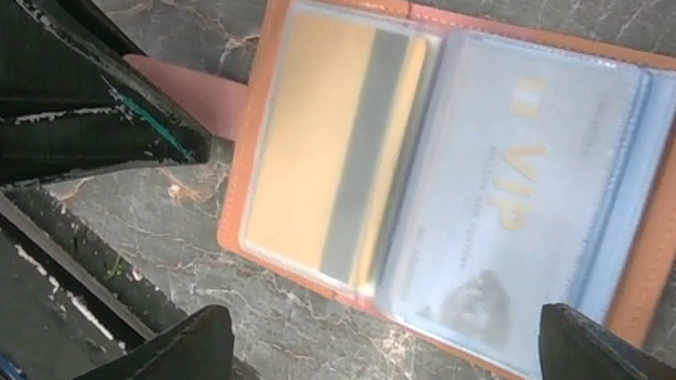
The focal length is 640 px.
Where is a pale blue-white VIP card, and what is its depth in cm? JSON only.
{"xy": [535, 107], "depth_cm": 19.1}
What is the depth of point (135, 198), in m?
0.281
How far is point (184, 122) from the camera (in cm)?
22.8
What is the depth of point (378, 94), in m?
0.210
